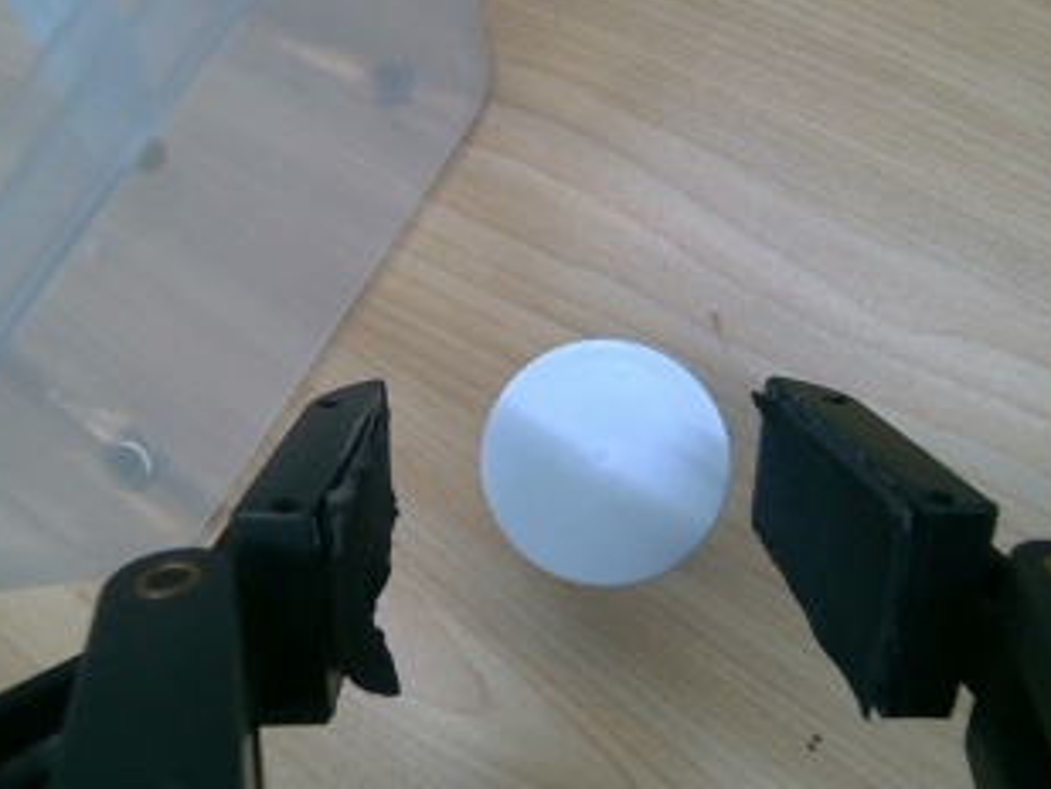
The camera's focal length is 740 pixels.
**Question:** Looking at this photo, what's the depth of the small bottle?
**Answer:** 119 mm.

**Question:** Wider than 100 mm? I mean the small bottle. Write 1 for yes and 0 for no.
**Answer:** 0

